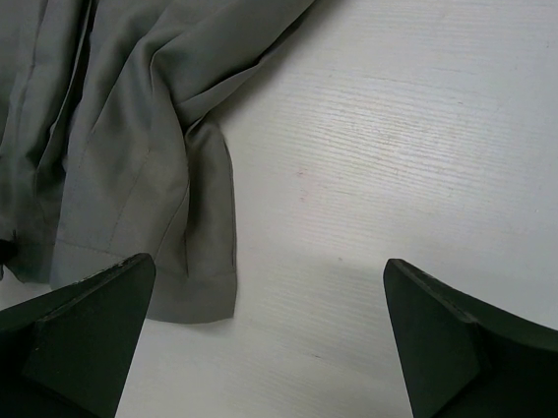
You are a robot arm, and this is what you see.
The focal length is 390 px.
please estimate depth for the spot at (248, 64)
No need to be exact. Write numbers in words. Thirty-two centimetres
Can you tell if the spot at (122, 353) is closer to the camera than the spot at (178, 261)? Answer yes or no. Yes
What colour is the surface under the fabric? Whitish grey
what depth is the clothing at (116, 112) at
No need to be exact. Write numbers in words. Thirty-six centimetres
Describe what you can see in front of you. A dark grey-green piece of fabric lies crumpled and folded on the left side of a pale, lightly grained surface. The right side of the surface is mostly bare, apart from a faint reddish mark near the middle. Your two dark gripper fingers reach in from the bottom edge.
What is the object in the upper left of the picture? A piece of crumpled fabric, possibly clothing
